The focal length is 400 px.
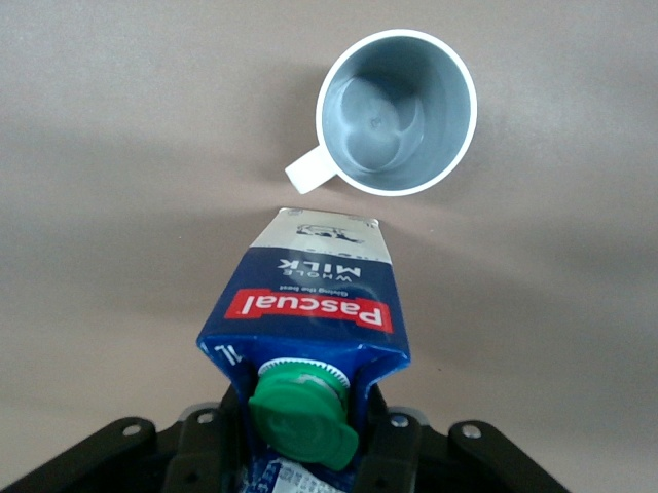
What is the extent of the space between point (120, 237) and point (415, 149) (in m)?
0.241

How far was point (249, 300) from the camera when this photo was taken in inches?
5.40

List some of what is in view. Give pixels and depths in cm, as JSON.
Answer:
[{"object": "milk", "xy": [314, 308], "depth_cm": 13.5}]

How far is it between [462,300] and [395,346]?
0.230m

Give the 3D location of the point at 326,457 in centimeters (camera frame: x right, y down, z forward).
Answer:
(-0.2, 6.4, 12.3)

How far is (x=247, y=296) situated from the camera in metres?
0.139

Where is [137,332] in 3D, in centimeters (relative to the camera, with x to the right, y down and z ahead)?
(-16.8, 7.0, 34.2)

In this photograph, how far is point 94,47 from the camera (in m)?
0.281

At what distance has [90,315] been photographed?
0.338m

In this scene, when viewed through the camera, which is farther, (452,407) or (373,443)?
(452,407)

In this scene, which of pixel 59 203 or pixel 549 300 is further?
pixel 549 300

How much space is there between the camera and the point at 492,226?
1.033 feet

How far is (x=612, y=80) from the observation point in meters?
0.286

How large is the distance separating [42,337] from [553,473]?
48.9 cm

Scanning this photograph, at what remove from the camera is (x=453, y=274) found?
12.81 inches

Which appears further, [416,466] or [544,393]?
[544,393]

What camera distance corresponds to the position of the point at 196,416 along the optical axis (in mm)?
117

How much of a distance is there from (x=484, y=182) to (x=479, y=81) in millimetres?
73
